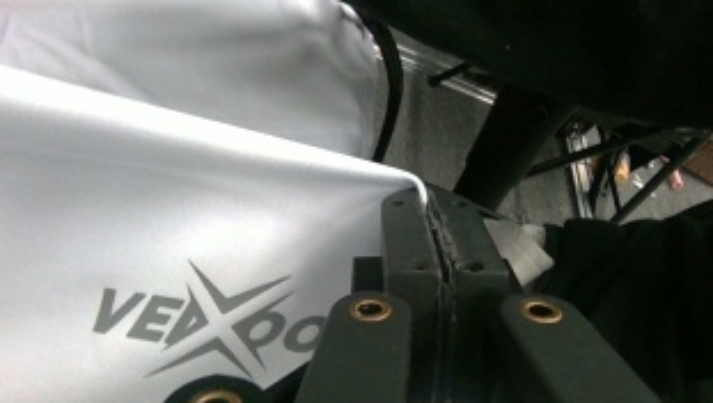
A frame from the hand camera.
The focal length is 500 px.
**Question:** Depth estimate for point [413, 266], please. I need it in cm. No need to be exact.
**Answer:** Roughly 8 centimeters from the viewpoint.

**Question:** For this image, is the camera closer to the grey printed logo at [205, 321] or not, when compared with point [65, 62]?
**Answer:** Yes.

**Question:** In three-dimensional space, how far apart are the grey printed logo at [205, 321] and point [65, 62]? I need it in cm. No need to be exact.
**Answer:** Looks like 13 centimeters.

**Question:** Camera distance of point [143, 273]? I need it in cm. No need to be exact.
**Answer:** It's about 15 centimeters away.

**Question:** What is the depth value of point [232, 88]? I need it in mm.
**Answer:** Estimated at 231 millimeters.

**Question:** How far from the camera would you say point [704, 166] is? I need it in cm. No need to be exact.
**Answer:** I'd say 161 centimeters.

